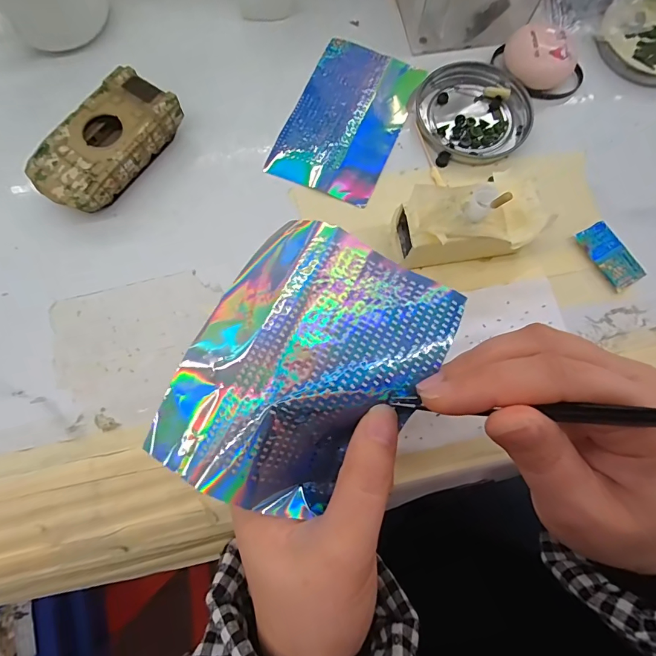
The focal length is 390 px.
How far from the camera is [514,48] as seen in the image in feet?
0.915

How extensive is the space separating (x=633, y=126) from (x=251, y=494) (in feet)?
1.145

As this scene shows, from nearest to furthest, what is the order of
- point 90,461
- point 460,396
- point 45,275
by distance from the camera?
1. point 460,396
2. point 90,461
3. point 45,275

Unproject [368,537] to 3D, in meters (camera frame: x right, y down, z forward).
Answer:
(0.015, 0.076, 0.144)

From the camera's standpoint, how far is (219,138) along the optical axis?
27.8 centimetres

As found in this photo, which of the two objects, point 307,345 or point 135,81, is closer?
point 307,345

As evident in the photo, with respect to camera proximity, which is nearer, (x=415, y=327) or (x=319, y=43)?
(x=415, y=327)

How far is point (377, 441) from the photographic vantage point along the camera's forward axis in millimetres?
157

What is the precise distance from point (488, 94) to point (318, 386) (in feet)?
0.848

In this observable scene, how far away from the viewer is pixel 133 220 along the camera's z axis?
0.259 metres

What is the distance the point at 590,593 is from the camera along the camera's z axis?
189 millimetres

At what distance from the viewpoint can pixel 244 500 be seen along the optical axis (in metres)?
0.157

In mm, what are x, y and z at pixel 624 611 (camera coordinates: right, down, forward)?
(133, 128, 178)

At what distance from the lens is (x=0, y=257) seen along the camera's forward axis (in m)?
0.251

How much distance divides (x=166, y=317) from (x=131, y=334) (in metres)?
0.023

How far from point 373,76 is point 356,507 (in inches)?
11.26

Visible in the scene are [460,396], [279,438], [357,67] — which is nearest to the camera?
[460,396]

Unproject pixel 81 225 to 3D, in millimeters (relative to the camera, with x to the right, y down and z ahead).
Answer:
(-161, -67, 258)

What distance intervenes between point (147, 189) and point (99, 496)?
189mm

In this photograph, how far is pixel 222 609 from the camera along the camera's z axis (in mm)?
168

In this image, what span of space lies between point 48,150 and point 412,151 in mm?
234

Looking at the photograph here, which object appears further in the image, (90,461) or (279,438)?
(90,461)

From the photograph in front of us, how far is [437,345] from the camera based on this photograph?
0.552ft
